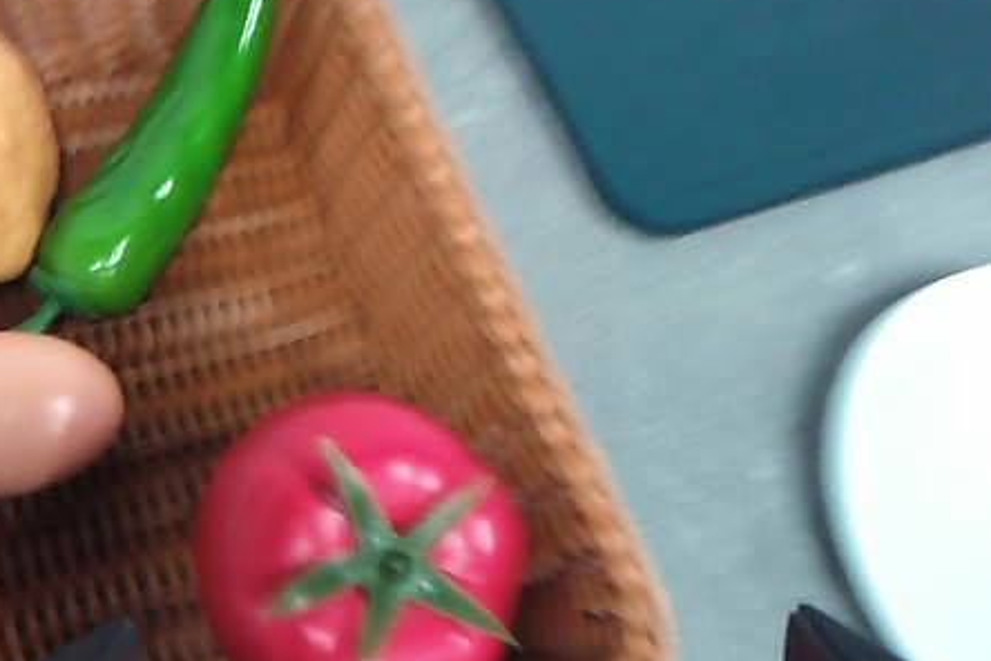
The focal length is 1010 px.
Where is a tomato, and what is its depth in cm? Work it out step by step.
Position in the image: (364, 550)
Edge pixels: (198, 530), (518, 589)
Span in pixels = √((518 - 198)² + (589 - 530)²) = 325 px
True span ≈ 7.6 cm
Depth = focal length × true span / span in pixels = 1010 × 7.6 / 325 = 23.6 cm
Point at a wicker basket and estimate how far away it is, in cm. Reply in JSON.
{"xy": [340, 262], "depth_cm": 32.9}
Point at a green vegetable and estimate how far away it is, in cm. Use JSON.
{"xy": [121, 226], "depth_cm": 29.1}
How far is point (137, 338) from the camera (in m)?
0.31
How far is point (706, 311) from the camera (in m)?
0.36
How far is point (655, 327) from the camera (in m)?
0.35
